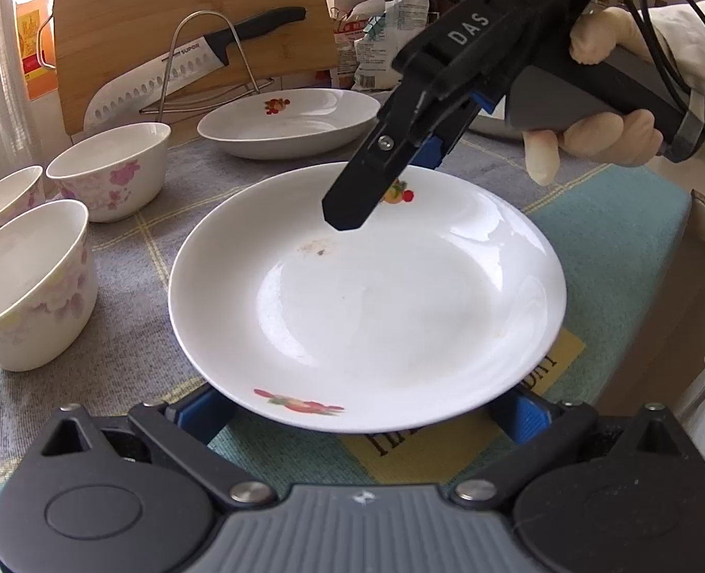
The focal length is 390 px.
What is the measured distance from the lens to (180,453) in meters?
0.072

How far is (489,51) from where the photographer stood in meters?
0.108

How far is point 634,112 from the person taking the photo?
13.6 cm

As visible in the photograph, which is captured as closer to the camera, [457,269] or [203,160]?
[457,269]

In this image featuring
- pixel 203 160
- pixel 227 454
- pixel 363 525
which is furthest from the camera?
pixel 203 160

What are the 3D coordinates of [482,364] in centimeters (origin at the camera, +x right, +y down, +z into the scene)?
(5.3, 3.2, 15.0)

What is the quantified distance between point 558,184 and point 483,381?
247 millimetres

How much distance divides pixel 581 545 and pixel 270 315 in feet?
0.522

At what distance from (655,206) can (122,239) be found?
1.513 ft

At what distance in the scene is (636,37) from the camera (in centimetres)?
12.8

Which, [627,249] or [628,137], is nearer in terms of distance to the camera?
[628,137]

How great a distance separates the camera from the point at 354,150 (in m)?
0.340

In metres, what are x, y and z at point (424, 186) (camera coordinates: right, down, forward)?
(0.045, -0.062, 0.233)

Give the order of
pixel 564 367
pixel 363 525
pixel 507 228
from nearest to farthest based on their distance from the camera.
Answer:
pixel 363 525
pixel 564 367
pixel 507 228

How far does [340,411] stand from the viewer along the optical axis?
127 mm

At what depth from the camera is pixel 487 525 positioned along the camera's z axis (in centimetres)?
4.9

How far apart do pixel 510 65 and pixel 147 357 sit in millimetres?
219

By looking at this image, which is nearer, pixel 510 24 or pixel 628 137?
pixel 510 24

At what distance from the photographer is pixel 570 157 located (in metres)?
0.348

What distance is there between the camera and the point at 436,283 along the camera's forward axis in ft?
0.640

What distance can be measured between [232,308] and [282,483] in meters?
0.085

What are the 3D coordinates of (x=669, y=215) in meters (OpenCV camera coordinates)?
(0.301, -0.068, 0.269)

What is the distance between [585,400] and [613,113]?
13.5 centimetres
